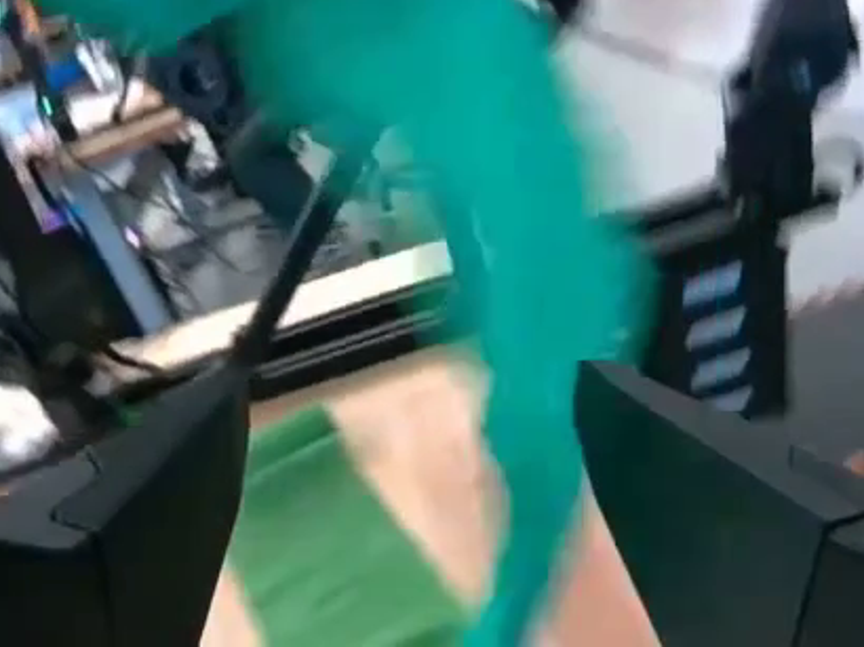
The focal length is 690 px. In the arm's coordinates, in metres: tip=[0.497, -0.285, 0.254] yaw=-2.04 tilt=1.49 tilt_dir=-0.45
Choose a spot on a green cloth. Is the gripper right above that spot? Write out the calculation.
Green cloth: at (342, 586)
Spot straight below the gripper: below the image
Offset right in the image ≈ -0.096 m
Offset up in the image ≈ 0.192 m
Image right, in the arm's axes = (cos(yaw), sin(yaw)) = (cos(-2.04), sin(-2.04)) = (-0.452, -0.892)
Image up, in the arm's axes = (-sin(yaw), cos(yaw)) = (0.892, -0.452)
Move = offset right × image right + offset up × image up = -0.096 × (-0.452, -0.892) + 0.192 × (0.892, -0.452) = (0.215, -0.001) m
Goal = tip + move = (0.497, -0.285) + (0.215, -0.001) = (0.712, -0.286) m
Length of the move = √(0.215² + (-0.001)²) = 0.215 m
Lined up (within 0.02 m)? 0.215 ≥ 0.02, so no
